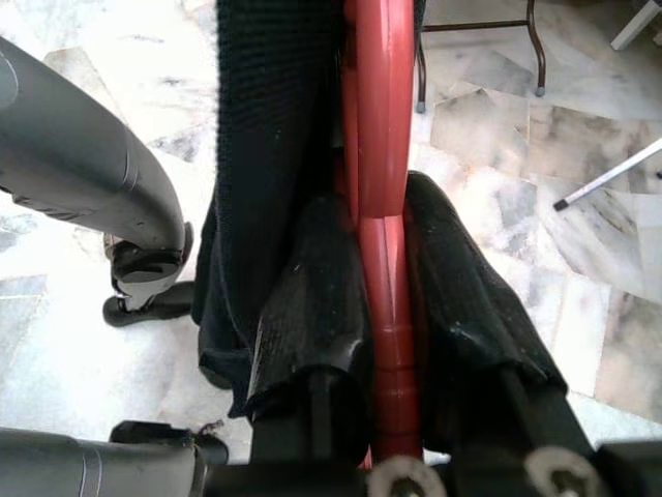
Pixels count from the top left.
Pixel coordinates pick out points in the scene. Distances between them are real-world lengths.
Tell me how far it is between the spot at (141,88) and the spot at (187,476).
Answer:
0.967 metres.
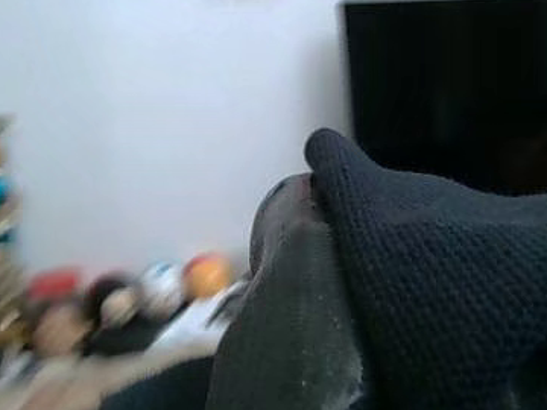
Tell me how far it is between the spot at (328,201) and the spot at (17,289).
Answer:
1.209 metres.
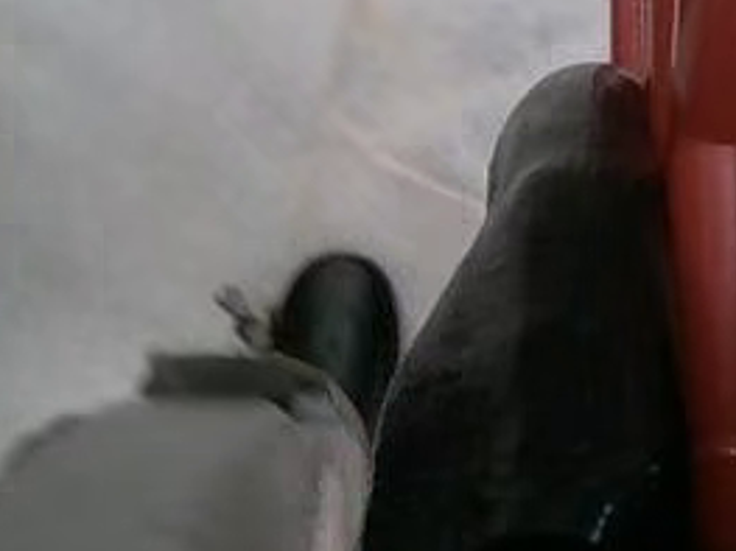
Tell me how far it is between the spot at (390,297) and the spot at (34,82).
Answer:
0.231 metres.
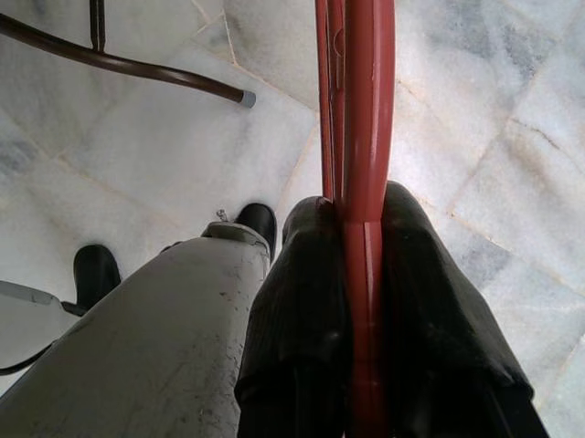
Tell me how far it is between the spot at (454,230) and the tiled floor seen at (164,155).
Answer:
0.505 metres.
